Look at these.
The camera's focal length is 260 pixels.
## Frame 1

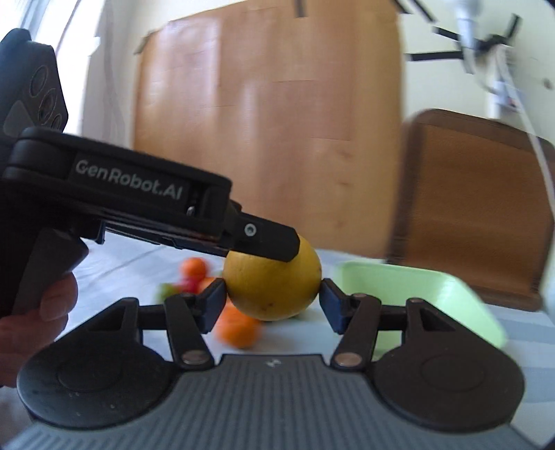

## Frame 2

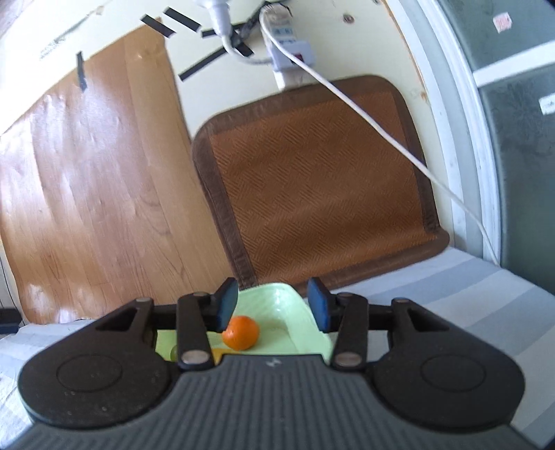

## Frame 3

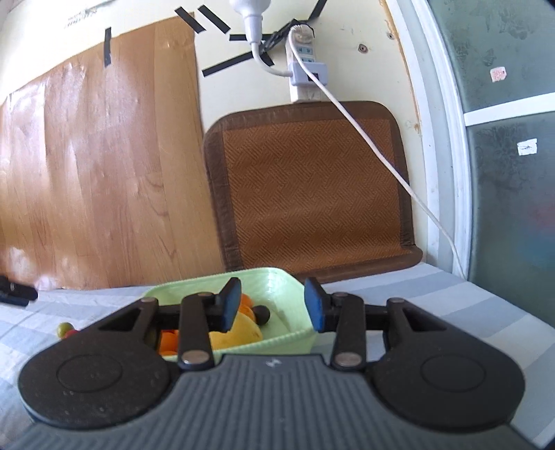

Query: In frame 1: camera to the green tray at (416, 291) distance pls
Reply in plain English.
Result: It's 0.295 m away.
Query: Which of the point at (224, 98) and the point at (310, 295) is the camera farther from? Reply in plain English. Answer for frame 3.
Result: Looks like the point at (224, 98).
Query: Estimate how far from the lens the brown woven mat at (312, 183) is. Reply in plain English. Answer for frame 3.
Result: Its depth is about 0.454 m.
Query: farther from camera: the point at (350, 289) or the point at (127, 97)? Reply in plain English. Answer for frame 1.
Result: The point at (127, 97) lies farther out.
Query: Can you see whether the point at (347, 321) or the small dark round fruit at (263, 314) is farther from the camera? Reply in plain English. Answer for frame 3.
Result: Farther: the small dark round fruit at (263, 314)
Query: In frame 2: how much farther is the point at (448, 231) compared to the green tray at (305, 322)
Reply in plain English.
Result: The gap is 0.208 m.
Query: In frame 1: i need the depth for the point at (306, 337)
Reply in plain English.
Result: 0.246 m from the camera.
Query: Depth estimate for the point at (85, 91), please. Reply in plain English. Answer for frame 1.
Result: Depth: 0.609 m.
